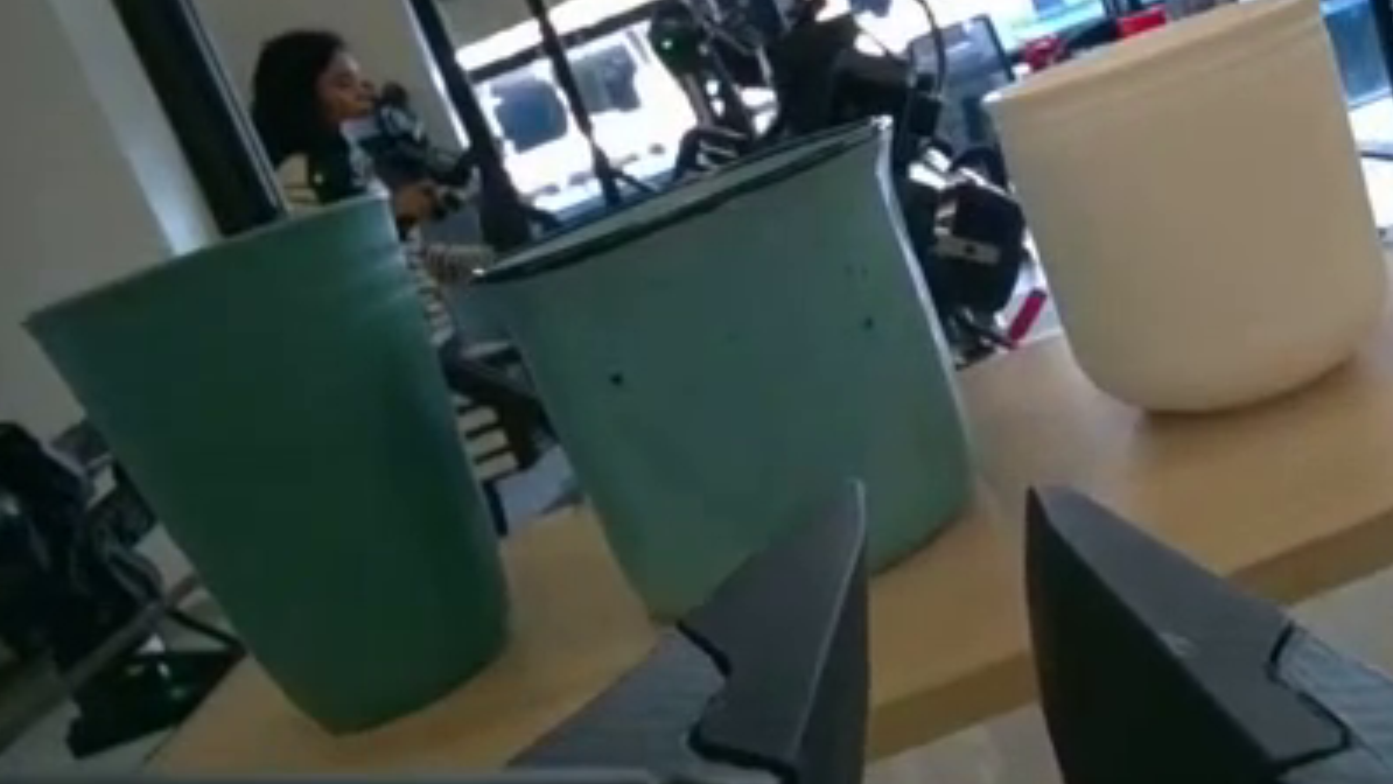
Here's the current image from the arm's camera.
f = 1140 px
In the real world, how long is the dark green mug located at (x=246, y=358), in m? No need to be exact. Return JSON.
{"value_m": 0.12}
